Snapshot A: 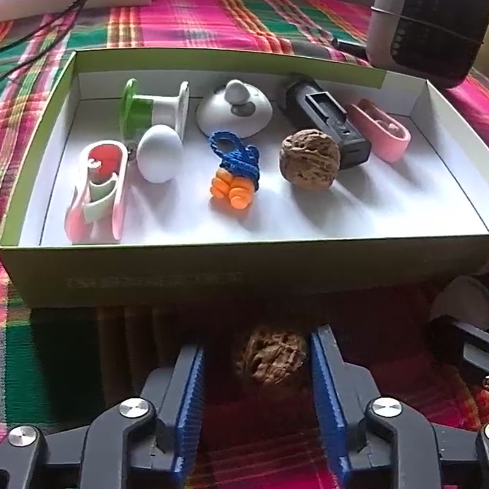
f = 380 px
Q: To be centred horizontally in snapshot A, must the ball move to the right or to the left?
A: Right
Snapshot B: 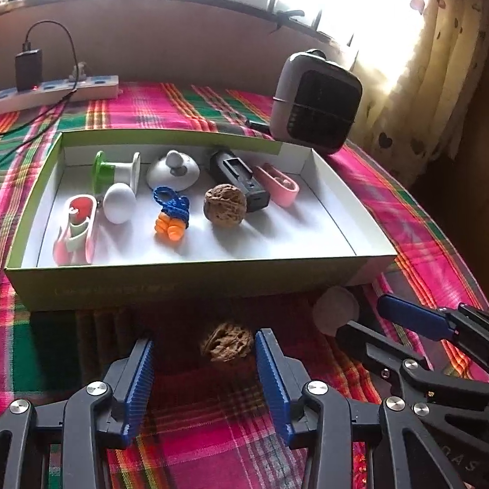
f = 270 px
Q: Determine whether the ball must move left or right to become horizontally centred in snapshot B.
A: Left
